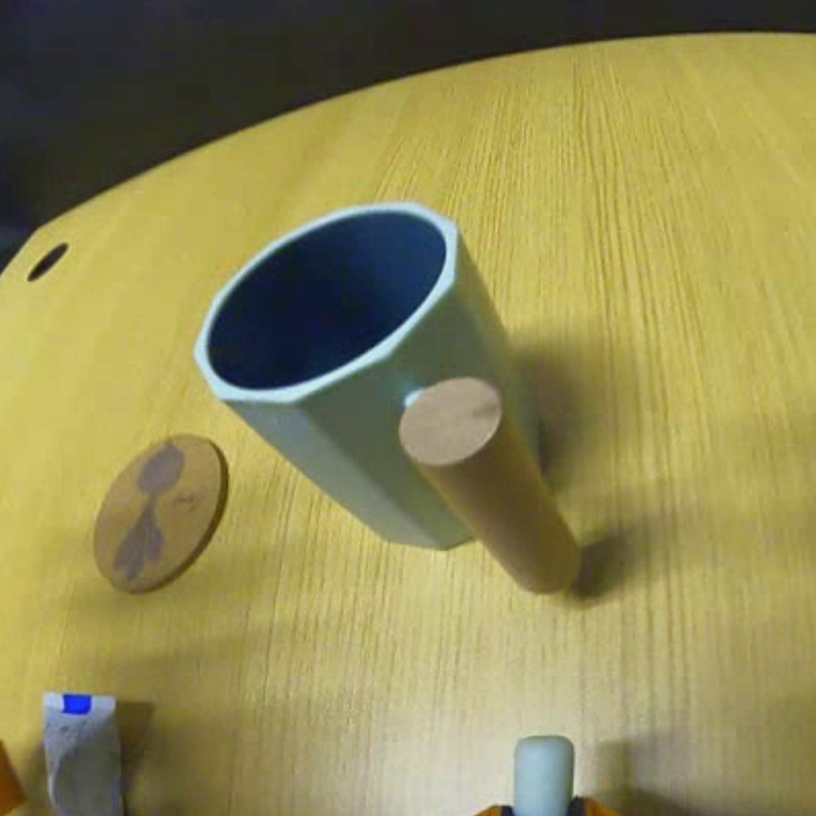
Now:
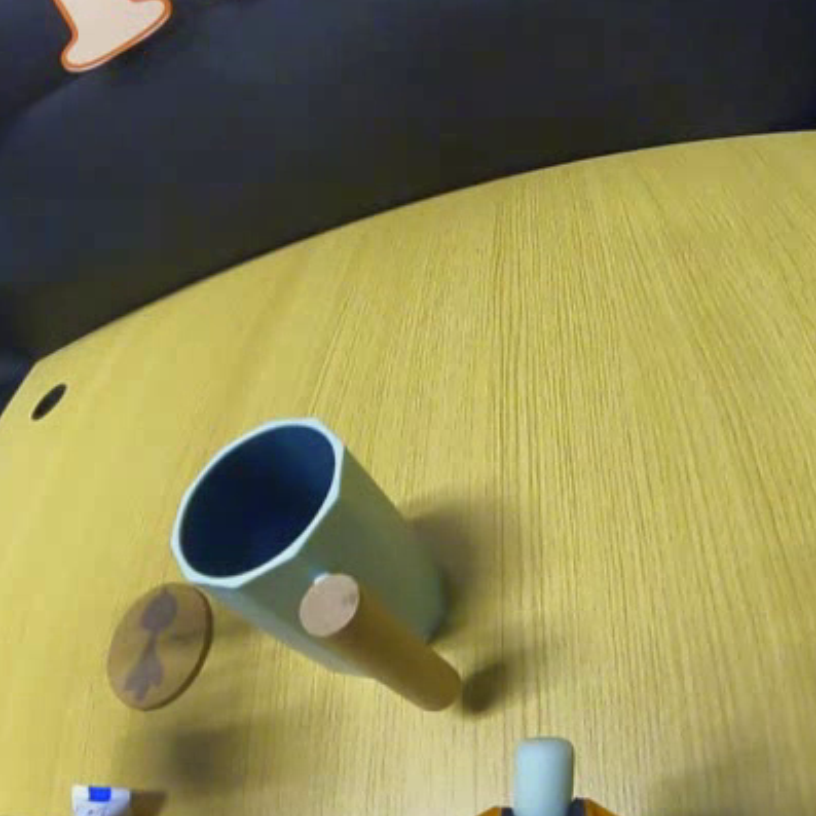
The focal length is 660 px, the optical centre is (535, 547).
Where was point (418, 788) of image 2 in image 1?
[503, 695]
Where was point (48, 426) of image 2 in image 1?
[45, 286]
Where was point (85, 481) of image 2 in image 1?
[81, 337]
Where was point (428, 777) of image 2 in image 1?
[517, 682]
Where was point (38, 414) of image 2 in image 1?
[35, 275]
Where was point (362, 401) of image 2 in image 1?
hidden
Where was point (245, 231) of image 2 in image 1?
[283, 83]
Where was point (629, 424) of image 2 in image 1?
[762, 275]
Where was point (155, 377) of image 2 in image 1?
[170, 226]
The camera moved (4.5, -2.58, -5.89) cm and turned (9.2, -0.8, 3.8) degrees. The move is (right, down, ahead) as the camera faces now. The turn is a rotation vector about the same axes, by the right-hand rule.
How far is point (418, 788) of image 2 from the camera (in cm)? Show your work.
In image 1: (503, 695)
Lens distortion: too large to triangulate
Depth by eye: about 24.7 cm
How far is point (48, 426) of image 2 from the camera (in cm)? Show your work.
In image 1: (45, 286)
Lens distortion: too large to triangulate
Depth by eye: about 55.0 cm
